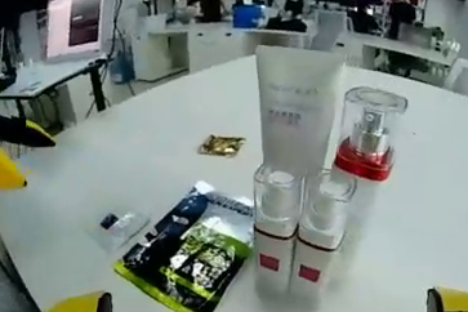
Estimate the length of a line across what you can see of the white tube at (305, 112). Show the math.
Actual size ≈ 5.0 cm
Endpoints: (261, 109), (333, 115)
Size in the image = √((333 - 261)² + (115 - 109)²) = 72 px
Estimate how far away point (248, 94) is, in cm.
66.9
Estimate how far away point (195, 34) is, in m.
2.664
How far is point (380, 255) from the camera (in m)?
0.257
